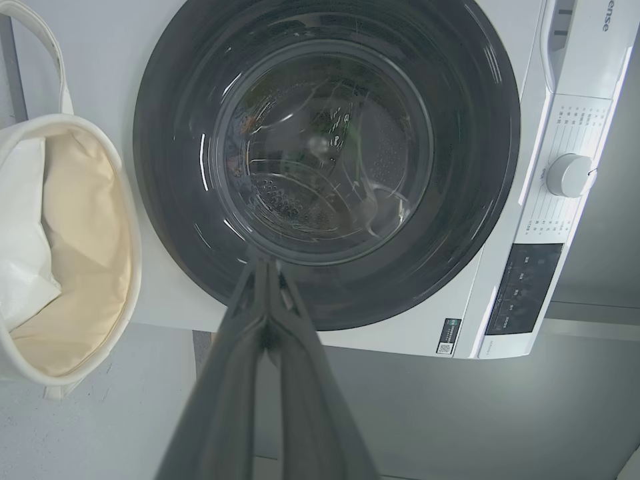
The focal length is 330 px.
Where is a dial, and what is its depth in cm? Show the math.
Location: (569, 175)
Endpoints: (563, 196), (572, 153)
Size in pixels = sqrt((572 - 563)**2 + (196 - 153)**2) = 44 px
True size ~ 5.0 cm
Depth = focal length * true size / size in pixels = 330 * 5.0 / 44 = 37.5 cm
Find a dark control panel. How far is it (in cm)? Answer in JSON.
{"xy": [521, 286], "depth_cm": 44.0}
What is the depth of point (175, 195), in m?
0.487
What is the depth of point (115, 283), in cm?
53.7
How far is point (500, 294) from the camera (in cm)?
45.0
